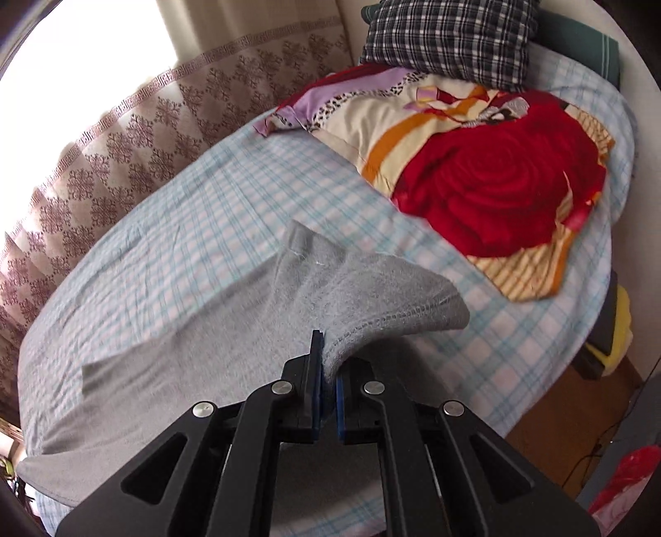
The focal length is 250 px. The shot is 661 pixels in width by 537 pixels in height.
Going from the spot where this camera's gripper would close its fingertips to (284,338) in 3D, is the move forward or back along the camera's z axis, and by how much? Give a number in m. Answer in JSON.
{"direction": "forward", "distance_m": 0.099}

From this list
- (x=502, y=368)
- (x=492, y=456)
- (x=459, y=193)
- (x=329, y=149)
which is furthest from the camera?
(x=329, y=149)

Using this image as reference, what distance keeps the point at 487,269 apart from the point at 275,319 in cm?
20.9

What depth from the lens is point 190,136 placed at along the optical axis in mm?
695

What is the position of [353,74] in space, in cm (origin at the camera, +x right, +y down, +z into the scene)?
(5.9, -45.6, 45.2)

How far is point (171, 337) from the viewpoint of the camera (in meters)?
0.276

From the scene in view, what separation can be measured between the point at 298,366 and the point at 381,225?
228 mm

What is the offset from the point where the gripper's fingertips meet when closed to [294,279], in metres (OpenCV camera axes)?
(-0.034, -0.030, 0.129)

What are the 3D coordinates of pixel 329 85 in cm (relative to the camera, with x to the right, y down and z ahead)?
(0.5, -37.4, 40.7)

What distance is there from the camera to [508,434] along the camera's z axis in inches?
4.84

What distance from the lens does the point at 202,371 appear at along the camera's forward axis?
0.785ft

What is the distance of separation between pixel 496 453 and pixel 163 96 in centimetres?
101.1

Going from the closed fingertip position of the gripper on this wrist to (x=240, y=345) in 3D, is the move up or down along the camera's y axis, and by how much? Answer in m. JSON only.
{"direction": "down", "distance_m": 0.038}

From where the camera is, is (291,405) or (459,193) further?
(459,193)

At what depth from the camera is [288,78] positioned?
0.800 meters

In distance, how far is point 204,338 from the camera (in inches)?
10.29

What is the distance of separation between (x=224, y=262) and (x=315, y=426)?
1.031ft

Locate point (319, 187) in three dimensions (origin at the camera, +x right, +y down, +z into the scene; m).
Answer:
(-0.013, -0.129, 0.367)

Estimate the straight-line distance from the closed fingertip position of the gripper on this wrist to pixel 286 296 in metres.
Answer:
0.131

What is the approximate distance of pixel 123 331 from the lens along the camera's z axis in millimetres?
328

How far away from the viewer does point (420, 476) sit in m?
0.042

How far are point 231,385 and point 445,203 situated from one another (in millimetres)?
286

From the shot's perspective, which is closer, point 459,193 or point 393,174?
point 459,193

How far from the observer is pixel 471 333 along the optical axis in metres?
0.179

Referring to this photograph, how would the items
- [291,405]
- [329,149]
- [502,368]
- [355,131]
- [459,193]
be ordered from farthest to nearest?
1. [329,149]
2. [355,131]
3. [459,193]
4. [502,368]
5. [291,405]

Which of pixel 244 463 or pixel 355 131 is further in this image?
pixel 355 131

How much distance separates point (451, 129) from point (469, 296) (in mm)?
233
